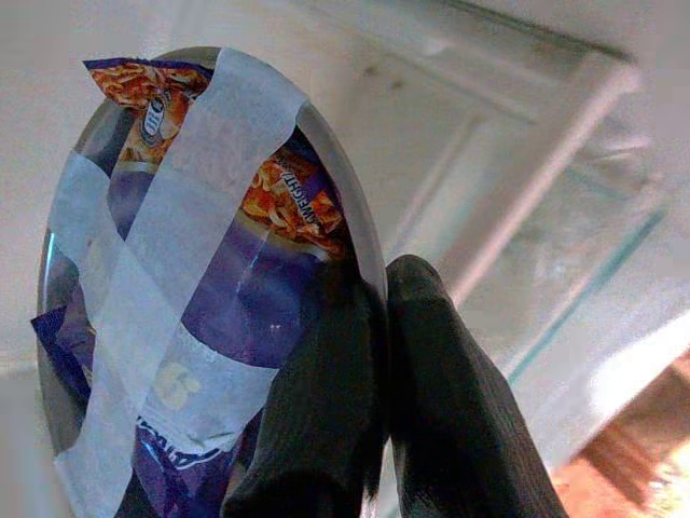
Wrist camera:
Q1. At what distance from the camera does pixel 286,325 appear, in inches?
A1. That's 4.1 in.

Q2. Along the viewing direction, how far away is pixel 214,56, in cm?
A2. It's about 11.2 cm away.

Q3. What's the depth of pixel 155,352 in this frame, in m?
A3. It's 0.121 m away.

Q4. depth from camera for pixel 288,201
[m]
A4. Depth: 0.100 m.

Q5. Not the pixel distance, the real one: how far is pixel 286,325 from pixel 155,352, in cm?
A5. Somewhere around 4.3 cm.

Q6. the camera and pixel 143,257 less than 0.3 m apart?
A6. yes

